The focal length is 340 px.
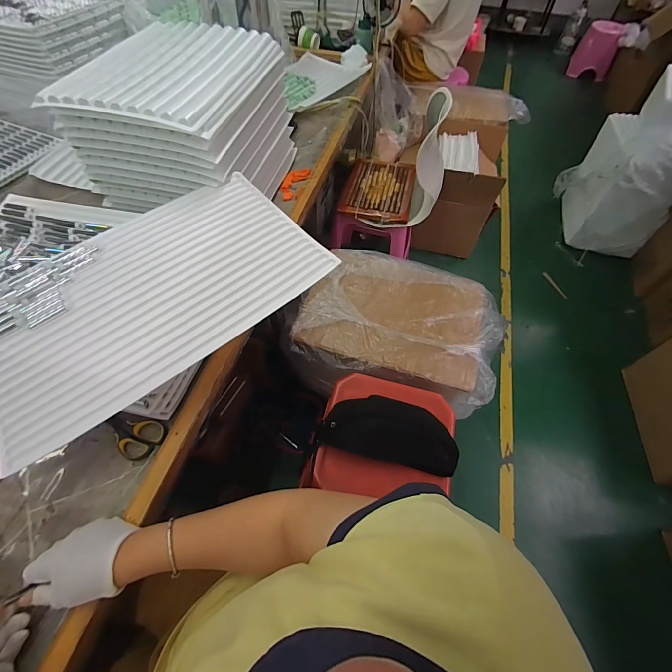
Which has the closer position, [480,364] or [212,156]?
[212,156]

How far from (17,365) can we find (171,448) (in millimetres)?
238

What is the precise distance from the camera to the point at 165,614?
18.53 inches

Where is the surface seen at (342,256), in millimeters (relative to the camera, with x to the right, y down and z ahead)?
(21, -246, 1048)

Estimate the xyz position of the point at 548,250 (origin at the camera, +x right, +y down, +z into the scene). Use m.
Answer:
(1.157, -0.465, 1.835)

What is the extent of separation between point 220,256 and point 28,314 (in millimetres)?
290

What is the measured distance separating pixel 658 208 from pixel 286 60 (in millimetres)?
1722

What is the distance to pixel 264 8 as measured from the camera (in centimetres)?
84.6

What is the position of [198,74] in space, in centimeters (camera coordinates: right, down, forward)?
(-26.4, -50.1, 64.6)

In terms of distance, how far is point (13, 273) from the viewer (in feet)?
1.846

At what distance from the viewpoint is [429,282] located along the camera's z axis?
40.47 inches

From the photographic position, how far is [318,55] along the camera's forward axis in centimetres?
144.7

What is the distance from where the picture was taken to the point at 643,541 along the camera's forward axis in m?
1.081

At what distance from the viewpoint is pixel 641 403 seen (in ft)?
4.320

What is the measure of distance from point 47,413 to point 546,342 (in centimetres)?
195.1

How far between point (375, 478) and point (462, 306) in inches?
21.30

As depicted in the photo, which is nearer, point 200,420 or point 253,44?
point 200,420

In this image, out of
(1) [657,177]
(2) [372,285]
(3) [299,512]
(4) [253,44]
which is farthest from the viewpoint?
(1) [657,177]

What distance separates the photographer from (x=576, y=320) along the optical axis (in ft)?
5.446

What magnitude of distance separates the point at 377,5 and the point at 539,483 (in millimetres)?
1751

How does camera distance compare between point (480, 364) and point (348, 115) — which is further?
point (348, 115)

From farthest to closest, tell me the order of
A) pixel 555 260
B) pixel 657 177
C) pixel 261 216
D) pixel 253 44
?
pixel 555 260 > pixel 657 177 > pixel 253 44 > pixel 261 216

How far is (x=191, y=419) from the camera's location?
0.538 m
